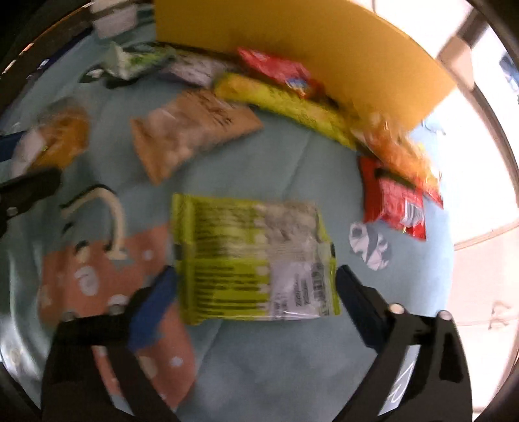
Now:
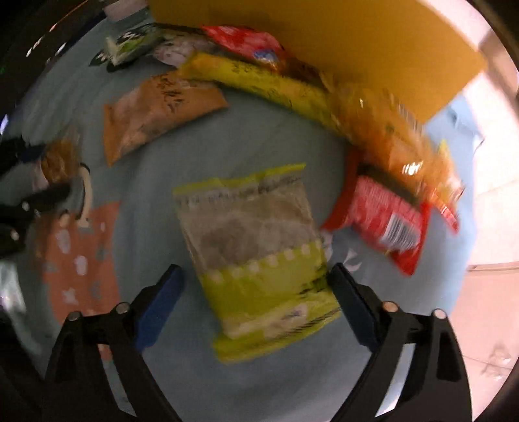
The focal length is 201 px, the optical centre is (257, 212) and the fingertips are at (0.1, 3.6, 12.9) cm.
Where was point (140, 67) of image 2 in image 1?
[152, 84]
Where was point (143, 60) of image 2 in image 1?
[153, 77]
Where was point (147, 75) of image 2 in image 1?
[174, 91]
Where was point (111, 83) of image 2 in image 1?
[117, 100]
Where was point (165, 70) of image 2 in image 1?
[187, 88]
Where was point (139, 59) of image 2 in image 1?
[147, 76]
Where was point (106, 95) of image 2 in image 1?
[118, 111]
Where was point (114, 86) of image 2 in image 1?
[126, 102]
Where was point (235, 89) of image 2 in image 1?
[268, 110]
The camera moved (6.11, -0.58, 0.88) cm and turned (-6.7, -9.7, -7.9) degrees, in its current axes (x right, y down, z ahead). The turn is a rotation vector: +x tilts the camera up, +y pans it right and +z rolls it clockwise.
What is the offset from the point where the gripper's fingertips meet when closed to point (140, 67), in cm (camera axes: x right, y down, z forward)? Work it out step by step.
Same point in image 1: (152, 84)
Lens distortion: too large to triangulate
Depth by eye ≈ 14.3 cm
Right of the camera ≈ -12.4 cm
Down from the camera ≈ -15.5 cm
Offset = (right, down, depth) - fingertips = (-12.4, -15.5, 14.3) - (0.1, 3.6, 12.9) = (-12.5, -19.1, 1.4) cm
Between the fingers? no
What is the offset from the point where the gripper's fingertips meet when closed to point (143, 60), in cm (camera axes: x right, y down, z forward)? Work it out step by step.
Same point in image 1: (153, 77)
Lens distortion: too large to triangulate
Depth by eye ≈ 14.5 cm
Right of the camera ≈ -12.6 cm
Down from the camera ≈ -16.8 cm
Offset = (right, down, depth) - fingertips = (-12.6, -16.8, 14.5) - (0.1, 3.6, 12.9) = (-12.7, -20.4, 1.6) cm
Between the fingers? no
